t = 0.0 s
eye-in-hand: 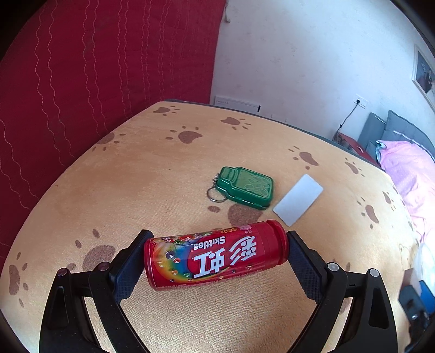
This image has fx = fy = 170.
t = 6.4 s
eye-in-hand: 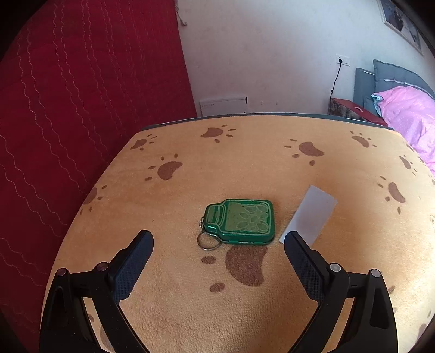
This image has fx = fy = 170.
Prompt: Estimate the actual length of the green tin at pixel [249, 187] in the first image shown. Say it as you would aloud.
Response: sixty-four millimetres

